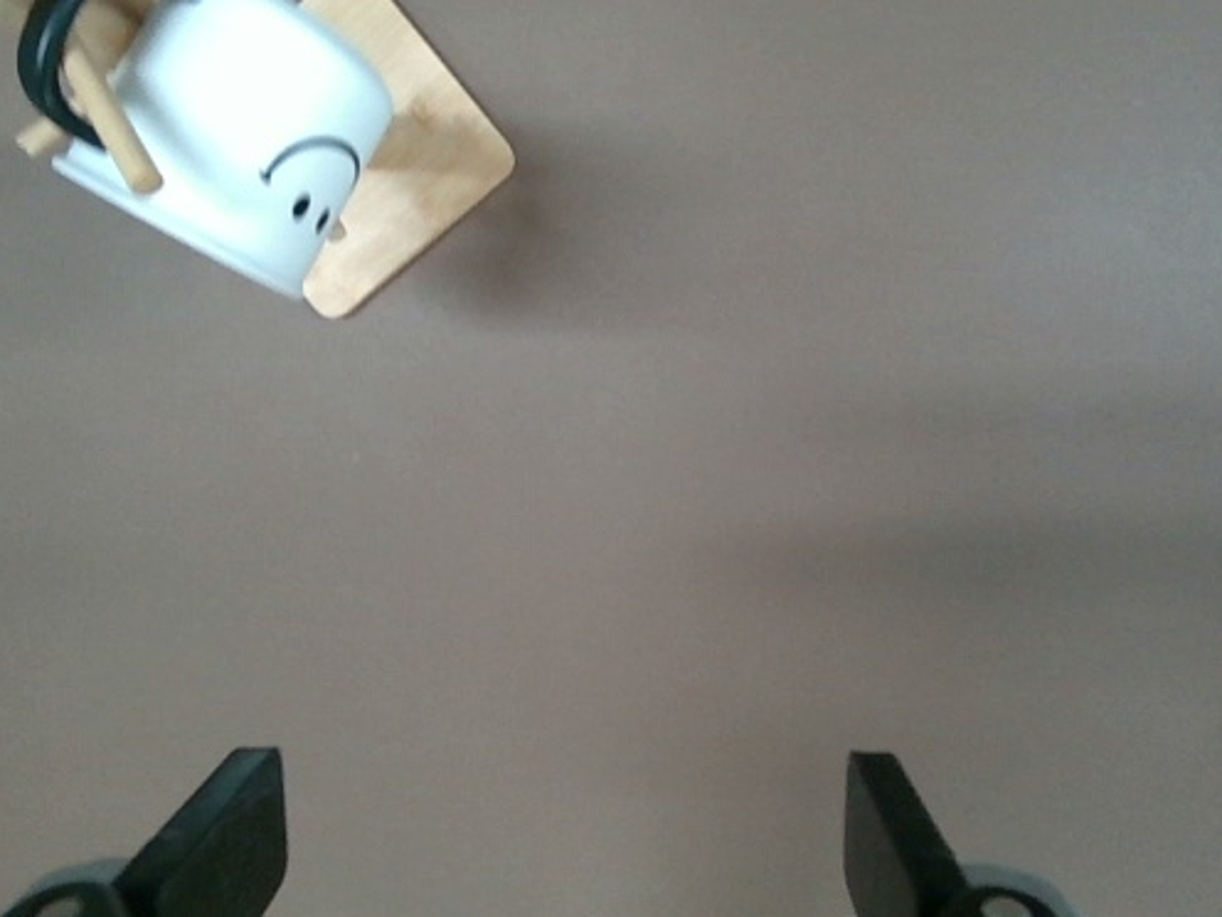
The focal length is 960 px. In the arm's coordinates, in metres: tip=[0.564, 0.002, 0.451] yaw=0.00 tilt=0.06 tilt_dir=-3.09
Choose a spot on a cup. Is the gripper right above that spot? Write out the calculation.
Cup: pixel (259, 112)
Spot straight below the gripper: (654, 473)
Offset right in the picture ≈ -0.118 m
Offset up in the picture ≈ 0.159 m
Picture right, in the arm's axes = (cos(yaw), sin(yaw)) = (cos(0.00), sin(0.00)) = (1.000, 0.000)
Picture up, in the arm's axes = (-sin(yaw), cos(yaw)) = (0.000, 1.000)
Move = offset right × picture right + offset up × picture up = -0.118 × (1.000, 0.000) + 0.159 × (0.000, 1.000) = (-0.118, 0.159) m
Target = tip + move = (0.564, 0.002) + (-0.118, 0.159) = (0.446, 0.161) m
Length of the move = √((-0.118)² + 0.159²) = 0.198 m
Lined up (within 0.02 m)? 0.198 ≥ 0.02, so no
